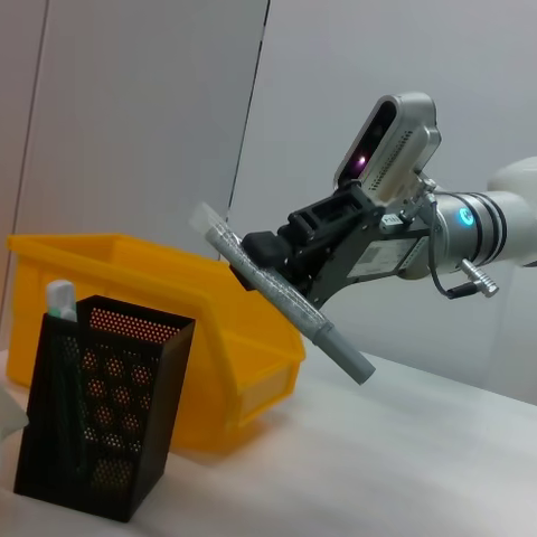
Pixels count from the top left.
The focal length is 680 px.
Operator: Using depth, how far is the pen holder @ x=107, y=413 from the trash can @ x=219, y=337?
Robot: 110 millimetres
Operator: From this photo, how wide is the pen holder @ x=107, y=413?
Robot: 97 millimetres
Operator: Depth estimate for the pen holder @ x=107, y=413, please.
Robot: 396 millimetres
